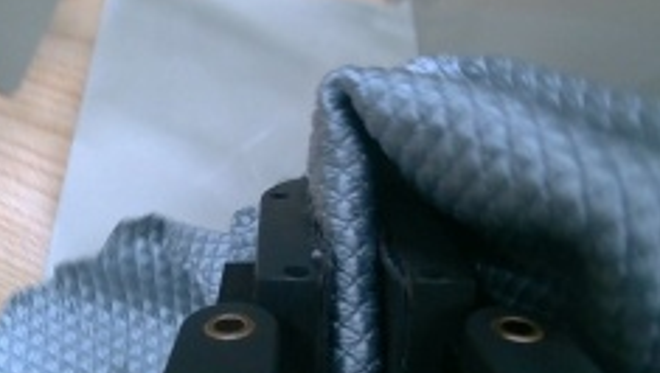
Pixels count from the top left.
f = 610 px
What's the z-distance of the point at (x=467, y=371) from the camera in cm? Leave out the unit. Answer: 7.1
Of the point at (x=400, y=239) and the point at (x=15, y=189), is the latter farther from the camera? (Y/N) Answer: Y
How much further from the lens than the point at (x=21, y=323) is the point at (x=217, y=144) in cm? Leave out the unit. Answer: 5.3
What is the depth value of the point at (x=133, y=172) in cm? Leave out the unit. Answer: 13.8
